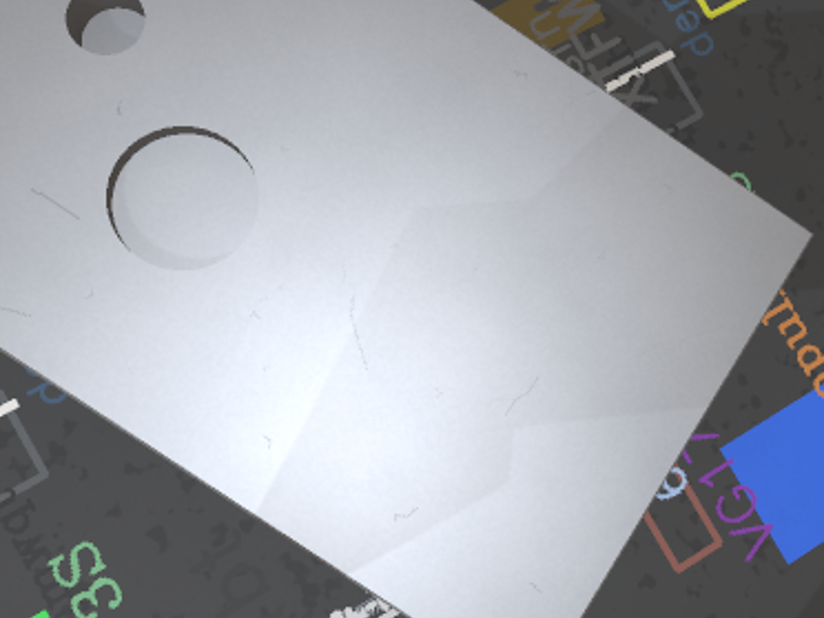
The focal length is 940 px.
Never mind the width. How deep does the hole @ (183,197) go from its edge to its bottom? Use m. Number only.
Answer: 0.004
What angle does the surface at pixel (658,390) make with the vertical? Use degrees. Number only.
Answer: 90
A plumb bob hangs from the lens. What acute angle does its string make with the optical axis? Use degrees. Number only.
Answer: 10
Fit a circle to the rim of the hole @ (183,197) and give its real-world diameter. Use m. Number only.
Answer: 0.024
